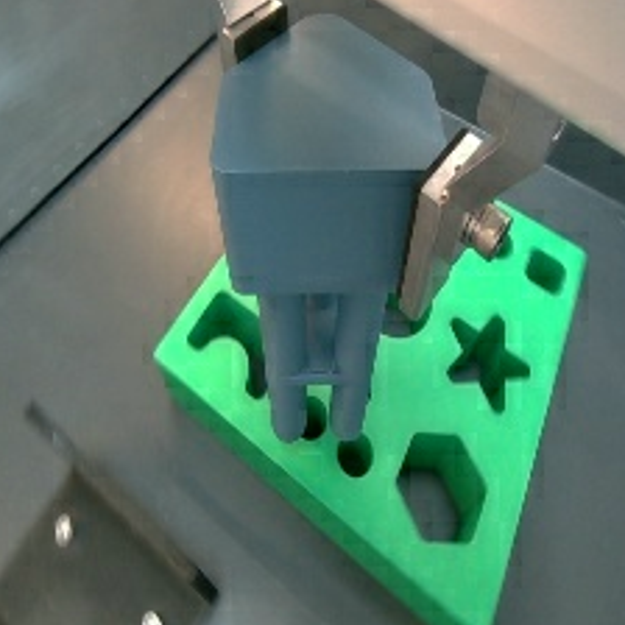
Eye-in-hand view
more distant: point <232, 34> or point <107, 372> - point <107, 372>
point <224, 350> range from camera - 286 millimeters
distance camera to point <179, 545> - 283 millimeters
viewer distance to point <431, 361> - 286 millimeters
camera range to point <57, 458> - 303 millimeters
point <514, 542> distance to camera - 291 millimeters
